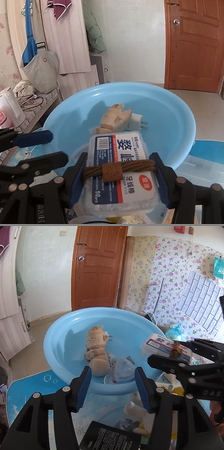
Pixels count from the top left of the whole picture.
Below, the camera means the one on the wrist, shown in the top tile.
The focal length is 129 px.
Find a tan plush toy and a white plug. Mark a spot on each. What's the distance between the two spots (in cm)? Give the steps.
Tan plush toy: pixel (114, 117), depth ≈ 23.2 cm
White plug: pixel (137, 124), depth ≈ 27.4 cm
Gap in the image plane ≈ 5.0 cm
Depth gap = 27.4 − 23.2 = 4.2 cm
Total distance = √(gap in the image plane² + depth gap²) = √(5.0² + 4.2²) = 6.5 cm
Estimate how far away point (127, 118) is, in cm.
24.3
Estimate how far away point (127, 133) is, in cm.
12.4
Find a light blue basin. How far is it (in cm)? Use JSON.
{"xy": [184, 113], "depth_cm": 19.2}
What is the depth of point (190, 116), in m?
0.18
